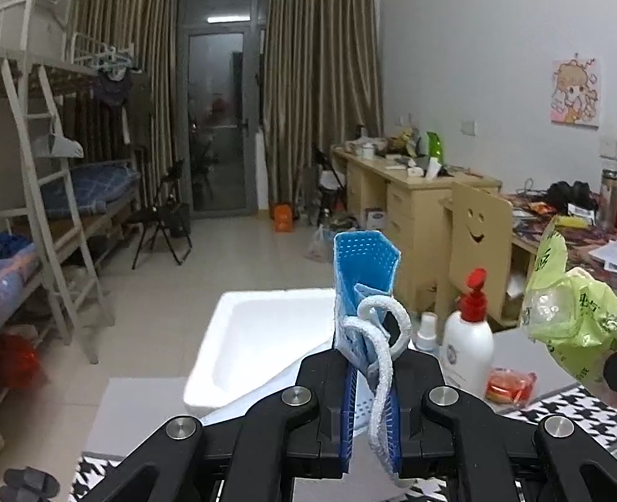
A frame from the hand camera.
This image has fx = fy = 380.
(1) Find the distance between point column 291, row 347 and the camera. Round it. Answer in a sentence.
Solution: That's 0.4 metres.
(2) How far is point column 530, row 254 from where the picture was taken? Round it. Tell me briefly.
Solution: About 1.0 metres from the camera.
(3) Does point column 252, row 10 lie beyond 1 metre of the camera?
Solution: yes
